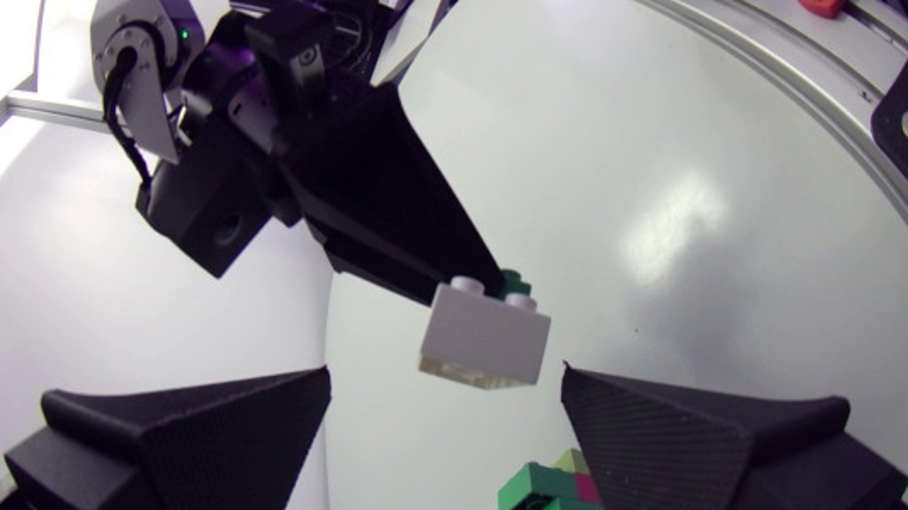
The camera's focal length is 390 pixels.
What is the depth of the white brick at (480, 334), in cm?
9.8
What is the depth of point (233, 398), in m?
0.062
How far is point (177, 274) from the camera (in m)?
0.785
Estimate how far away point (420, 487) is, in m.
0.373
